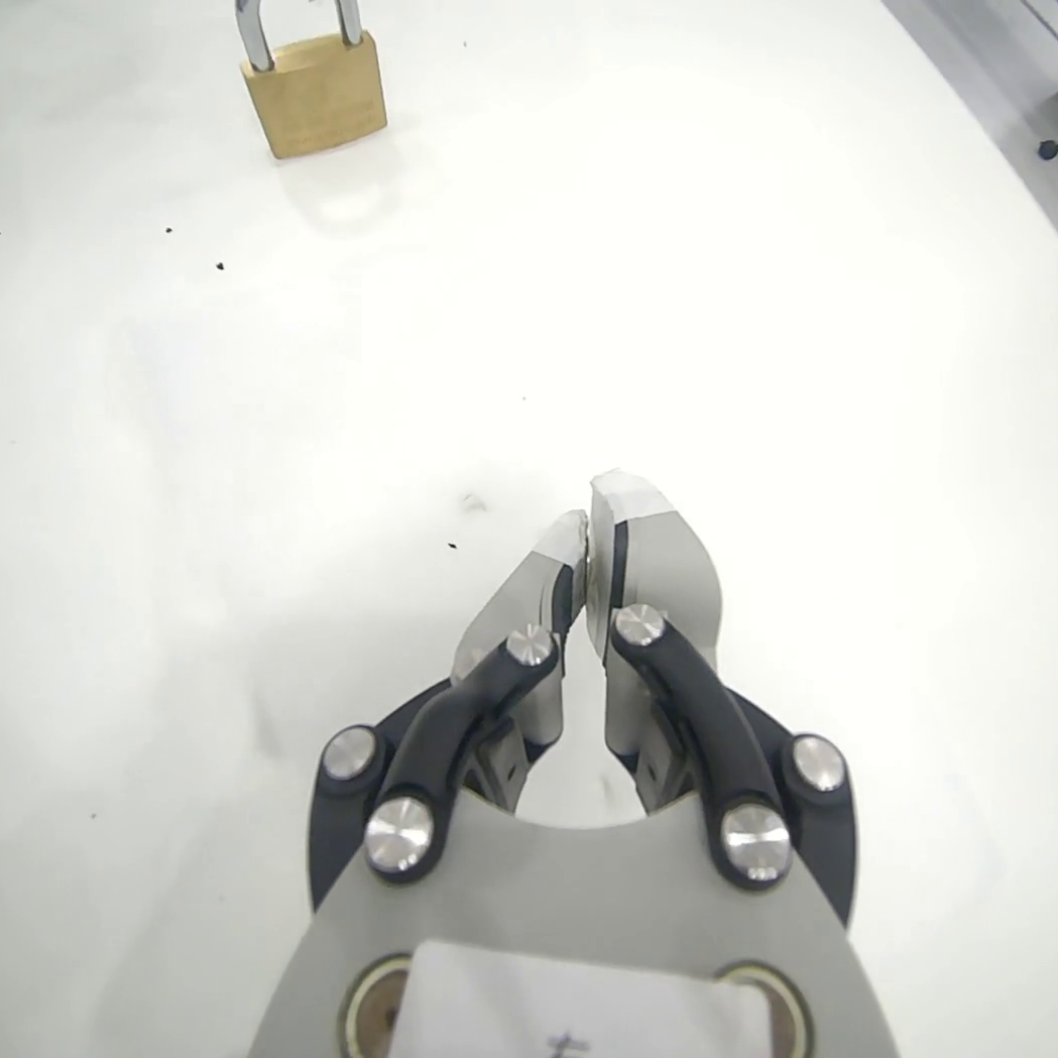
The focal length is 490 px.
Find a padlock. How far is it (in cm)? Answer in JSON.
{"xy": [316, 91], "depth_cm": 15.3}
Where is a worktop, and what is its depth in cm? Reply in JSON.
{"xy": [818, 303], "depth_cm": 19.6}
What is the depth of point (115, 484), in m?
0.13
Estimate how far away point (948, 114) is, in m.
0.25
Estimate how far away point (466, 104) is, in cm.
18.5
